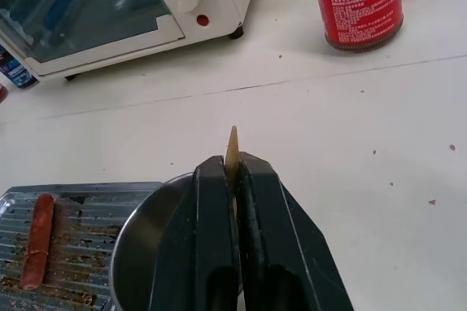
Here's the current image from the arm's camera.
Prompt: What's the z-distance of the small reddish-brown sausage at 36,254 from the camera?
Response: about 261 millimetres

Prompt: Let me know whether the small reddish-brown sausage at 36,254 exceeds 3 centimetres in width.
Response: no

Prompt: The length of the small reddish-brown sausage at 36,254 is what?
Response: about 87 millimetres

